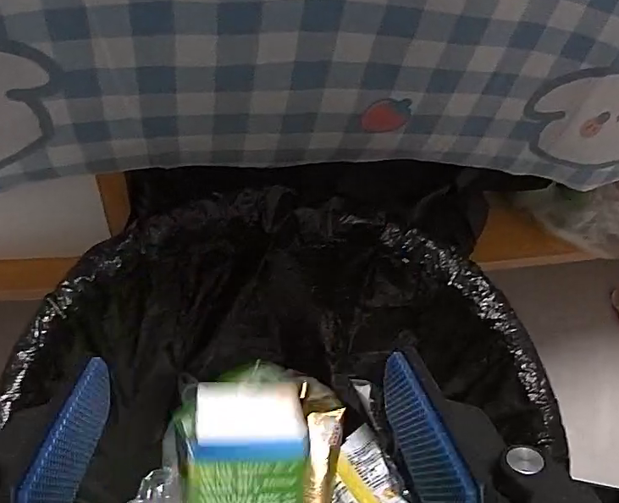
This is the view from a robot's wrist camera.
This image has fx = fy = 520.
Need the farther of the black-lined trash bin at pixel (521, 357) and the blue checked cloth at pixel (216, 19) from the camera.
the black-lined trash bin
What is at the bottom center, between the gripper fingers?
It is a box-shaped carton in white, blue and green.
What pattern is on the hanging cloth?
Blue and white checks with cartoon prints
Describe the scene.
A gripper with two blue ridged fingers is above a trash bin lined with a black plastic bag. A white, blue and green carton and some wrappers are at the bottom of the view. A checked cloth with cartoon prints hangs behind the bin.
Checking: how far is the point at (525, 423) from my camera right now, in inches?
about 10.0in
